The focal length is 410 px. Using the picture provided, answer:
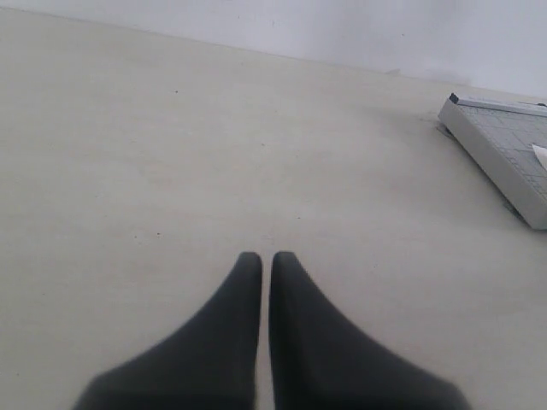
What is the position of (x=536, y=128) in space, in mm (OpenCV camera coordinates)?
(365, -79, 566)

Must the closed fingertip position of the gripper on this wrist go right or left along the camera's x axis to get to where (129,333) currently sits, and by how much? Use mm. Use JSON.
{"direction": "left", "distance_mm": 88}

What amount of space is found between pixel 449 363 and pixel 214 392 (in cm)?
30.3

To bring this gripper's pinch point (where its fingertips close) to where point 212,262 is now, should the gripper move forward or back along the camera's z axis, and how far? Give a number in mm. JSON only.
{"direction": "forward", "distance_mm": 200}

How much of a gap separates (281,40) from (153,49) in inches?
7.75

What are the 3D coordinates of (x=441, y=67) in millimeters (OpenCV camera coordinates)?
(298, -204, 712)

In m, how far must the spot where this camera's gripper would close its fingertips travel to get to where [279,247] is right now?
0.229

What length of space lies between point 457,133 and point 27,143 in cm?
50.5

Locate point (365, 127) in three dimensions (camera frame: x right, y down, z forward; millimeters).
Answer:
(128, -77, 540)

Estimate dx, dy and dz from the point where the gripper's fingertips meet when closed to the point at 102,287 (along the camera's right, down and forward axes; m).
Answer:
(-0.114, 0.041, 0.166)

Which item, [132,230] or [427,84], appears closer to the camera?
[132,230]

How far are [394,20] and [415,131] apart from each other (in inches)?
7.89

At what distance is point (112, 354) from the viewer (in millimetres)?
255

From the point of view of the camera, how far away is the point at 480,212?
45.1cm

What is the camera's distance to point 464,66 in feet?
2.350

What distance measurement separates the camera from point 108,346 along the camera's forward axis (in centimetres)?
25.8

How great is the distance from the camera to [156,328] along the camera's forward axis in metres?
0.273

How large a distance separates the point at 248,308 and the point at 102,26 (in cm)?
62.0

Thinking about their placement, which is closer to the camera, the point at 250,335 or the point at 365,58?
the point at 250,335

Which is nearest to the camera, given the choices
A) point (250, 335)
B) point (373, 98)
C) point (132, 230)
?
point (250, 335)

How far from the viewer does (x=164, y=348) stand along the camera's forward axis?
0.218 ft

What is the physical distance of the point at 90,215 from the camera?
33.1cm

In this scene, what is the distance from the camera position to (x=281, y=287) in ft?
0.310

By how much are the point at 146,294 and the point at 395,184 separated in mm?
291

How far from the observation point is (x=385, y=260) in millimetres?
364

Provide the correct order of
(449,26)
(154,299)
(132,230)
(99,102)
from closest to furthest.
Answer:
(154,299) → (132,230) → (99,102) → (449,26)

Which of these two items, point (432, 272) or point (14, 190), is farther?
point (432, 272)
